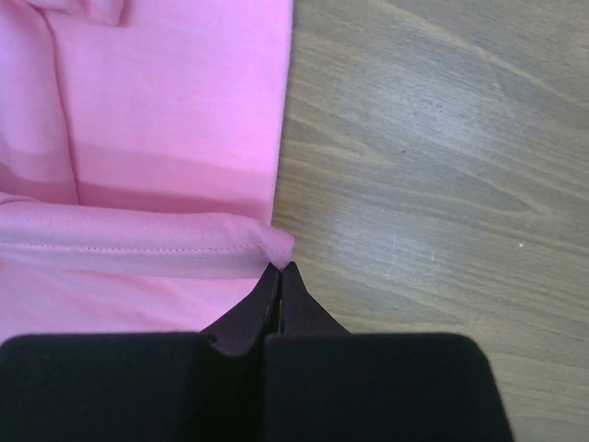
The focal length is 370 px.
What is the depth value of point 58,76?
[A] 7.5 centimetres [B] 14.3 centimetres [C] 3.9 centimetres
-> [B]
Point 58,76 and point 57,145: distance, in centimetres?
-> 2.7 centimetres
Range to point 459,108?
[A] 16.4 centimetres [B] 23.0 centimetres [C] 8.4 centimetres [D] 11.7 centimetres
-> [A]
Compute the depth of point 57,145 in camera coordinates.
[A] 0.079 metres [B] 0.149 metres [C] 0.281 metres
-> [B]
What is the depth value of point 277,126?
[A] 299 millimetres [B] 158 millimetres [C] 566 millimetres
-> [B]
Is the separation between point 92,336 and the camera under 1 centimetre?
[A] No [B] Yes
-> [A]
